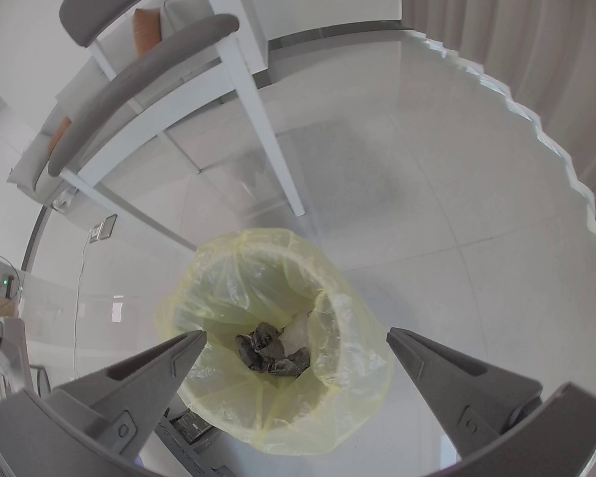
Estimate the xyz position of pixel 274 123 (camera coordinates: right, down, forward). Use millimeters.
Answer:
(-98, -478, 743)

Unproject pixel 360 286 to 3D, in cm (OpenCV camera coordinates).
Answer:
(14.0, 10.8, 42.4)

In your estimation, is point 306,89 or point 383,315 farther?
point 306,89

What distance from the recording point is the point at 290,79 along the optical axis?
89.7 cm

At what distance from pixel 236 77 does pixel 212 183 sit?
1.743 ft

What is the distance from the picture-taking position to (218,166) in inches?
28.04

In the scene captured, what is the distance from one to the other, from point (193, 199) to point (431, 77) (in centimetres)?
122.9

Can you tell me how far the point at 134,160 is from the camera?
1.02 metres

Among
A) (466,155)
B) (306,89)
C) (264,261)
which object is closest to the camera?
(264,261)

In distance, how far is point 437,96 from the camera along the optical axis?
610 millimetres

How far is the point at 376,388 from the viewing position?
180mm

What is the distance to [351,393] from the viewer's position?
0.529ft

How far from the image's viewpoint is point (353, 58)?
0.88 metres

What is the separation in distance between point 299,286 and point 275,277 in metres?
0.03

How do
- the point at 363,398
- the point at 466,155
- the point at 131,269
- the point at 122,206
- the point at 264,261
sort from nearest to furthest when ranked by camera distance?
the point at 363,398
the point at 264,261
the point at 122,206
the point at 466,155
the point at 131,269

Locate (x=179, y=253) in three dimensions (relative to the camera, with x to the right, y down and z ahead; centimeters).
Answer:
(-38.6, 5.1, 58.3)

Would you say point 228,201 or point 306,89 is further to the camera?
point 306,89

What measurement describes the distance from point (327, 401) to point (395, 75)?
1.19 m

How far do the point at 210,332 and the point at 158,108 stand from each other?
12.29 inches

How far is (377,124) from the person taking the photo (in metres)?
0.61

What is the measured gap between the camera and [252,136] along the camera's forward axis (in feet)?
2.44

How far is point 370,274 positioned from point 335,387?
0.997 feet

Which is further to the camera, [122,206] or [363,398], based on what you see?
[122,206]
